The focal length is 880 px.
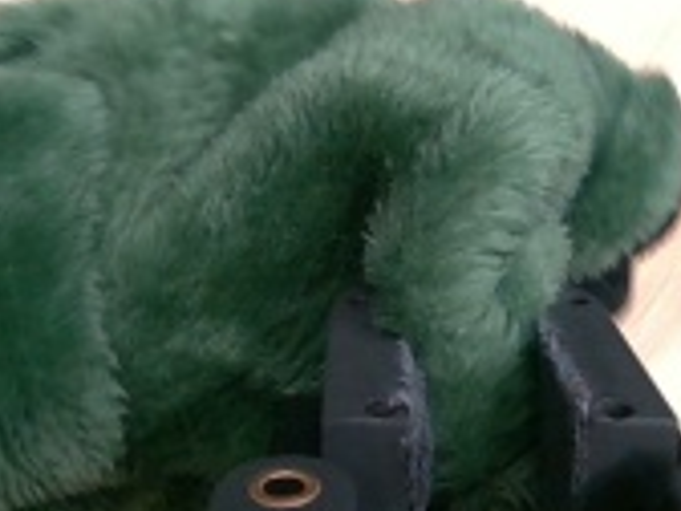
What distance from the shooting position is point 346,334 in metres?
0.091

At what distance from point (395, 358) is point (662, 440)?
0.026 meters

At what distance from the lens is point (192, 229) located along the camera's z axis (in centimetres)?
10.0

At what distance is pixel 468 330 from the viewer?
90mm

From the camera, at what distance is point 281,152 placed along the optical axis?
0.096 metres

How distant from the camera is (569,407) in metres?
0.080

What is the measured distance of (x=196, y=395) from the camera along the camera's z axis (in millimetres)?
103

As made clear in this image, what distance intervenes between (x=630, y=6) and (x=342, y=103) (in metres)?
0.231

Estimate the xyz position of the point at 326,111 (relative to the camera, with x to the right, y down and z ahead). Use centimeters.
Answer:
(-0.1, -1.5, 9.4)

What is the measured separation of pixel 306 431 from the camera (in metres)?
0.086

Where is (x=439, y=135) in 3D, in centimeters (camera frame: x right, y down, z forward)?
(1.0, -1.2, 9.0)

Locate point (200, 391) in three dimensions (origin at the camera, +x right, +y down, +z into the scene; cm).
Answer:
(-1.6, 1.6, 10.2)

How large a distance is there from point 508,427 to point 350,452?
0.023 metres

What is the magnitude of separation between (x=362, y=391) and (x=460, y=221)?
0.067 ft

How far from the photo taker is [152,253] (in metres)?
0.101

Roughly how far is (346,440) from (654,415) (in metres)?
0.027

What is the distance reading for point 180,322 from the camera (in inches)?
3.95
